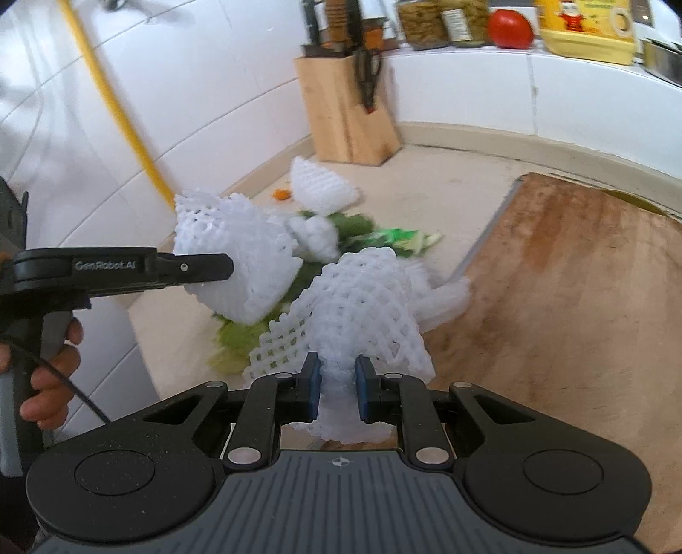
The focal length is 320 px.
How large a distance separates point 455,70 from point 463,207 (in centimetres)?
22.4

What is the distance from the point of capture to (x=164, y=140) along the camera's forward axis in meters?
0.420

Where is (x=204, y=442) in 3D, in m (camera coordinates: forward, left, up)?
(0.065, 0.033, -0.037)

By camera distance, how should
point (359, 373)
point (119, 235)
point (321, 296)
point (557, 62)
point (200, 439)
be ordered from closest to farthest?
point (200, 439)
point (359, 373)
point (321, 296)
point (557, 62)
point (119, 235)

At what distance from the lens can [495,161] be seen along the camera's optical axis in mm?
402

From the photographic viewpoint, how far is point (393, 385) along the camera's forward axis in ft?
0.310

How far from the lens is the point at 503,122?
374 mm

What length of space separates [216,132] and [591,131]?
0.585 metres

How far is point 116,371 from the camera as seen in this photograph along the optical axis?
0.481 meters

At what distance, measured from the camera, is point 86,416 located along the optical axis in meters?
0.447

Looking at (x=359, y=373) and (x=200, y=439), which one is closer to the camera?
(x=200, y=439)

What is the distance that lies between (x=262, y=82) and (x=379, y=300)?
21.87 inches

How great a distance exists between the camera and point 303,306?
153 millimetres

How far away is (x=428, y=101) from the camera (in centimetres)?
43.8

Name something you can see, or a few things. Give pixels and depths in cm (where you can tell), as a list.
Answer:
- tabletop [447, 170]: 42.1 cm
- white foam net [362, 307]

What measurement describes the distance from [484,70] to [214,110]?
17.33 inches

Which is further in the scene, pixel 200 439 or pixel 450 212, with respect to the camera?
pixel 450 212

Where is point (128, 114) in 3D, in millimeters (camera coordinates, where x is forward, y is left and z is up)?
(357, 339, 277)
